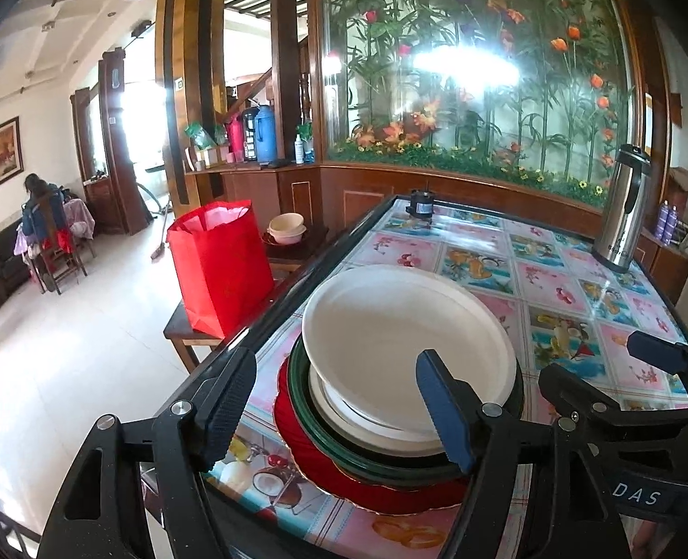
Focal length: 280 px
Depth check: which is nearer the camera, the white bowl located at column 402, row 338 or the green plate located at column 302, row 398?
The green plate
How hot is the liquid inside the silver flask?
Can't tell from the photo
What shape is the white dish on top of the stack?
Round
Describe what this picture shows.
A robotic gripper is in front of a stack of dishes on a table with a colorful patterned cover, with a red bag beside the table and a person sitting in the background.
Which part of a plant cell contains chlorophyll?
The chloroplast
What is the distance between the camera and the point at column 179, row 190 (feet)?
Approximately 6.1 feet
